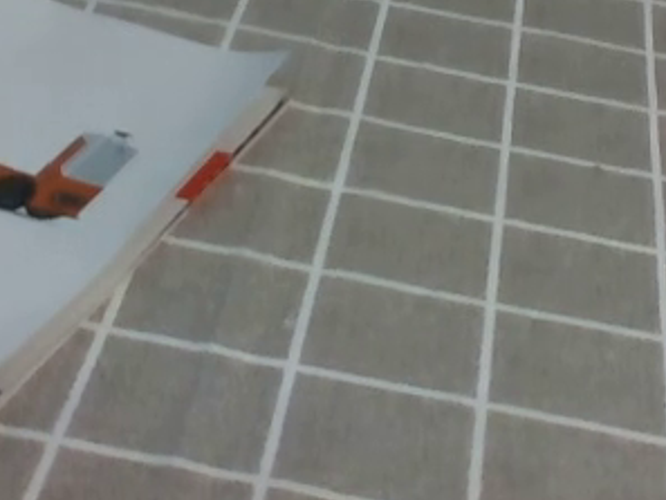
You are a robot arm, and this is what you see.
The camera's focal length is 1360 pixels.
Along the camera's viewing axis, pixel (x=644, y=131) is 0.455 m out.
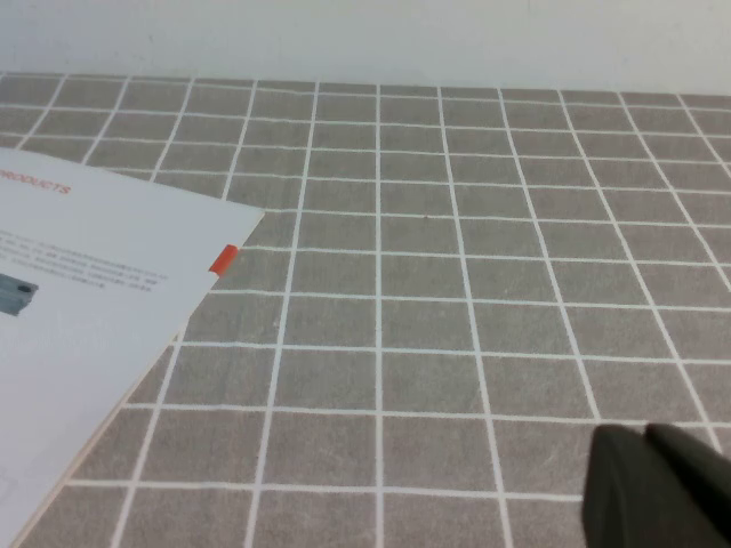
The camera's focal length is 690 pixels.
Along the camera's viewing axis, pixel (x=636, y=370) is 0.341 m out.
